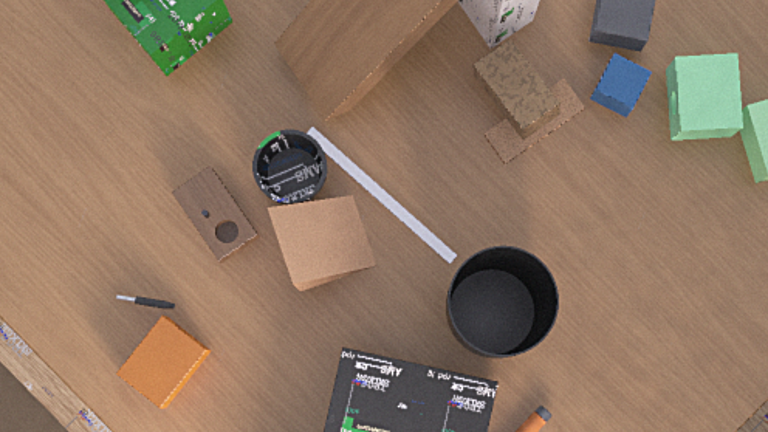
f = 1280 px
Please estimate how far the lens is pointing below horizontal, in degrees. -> Approximately 82 deg
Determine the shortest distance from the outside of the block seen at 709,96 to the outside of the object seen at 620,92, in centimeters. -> Approximately 2.0 centimeters
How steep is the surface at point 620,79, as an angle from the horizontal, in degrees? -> Approximately 0 deg
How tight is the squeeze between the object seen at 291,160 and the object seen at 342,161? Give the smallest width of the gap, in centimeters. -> Approximately 0.8 centimeters
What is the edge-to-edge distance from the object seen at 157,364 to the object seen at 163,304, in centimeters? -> Approximately 0.7 centimeters
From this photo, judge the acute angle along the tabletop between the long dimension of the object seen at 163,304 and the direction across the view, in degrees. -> Approximately 10 deg
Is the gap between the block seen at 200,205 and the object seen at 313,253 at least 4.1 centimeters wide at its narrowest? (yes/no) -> No
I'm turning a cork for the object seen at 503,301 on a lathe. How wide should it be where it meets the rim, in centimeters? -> Approximately 8.6 centimeters
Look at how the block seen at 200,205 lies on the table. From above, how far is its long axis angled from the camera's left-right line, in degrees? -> Approximately 55 deg
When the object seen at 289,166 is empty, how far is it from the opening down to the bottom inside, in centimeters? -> Approximately 3.8 centimeters
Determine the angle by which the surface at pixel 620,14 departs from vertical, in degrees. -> Approximately 90 deg
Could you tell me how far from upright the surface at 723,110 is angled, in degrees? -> Approximately 90 deg
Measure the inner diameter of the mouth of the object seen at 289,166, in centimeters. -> Approximately 5.8 centimeters
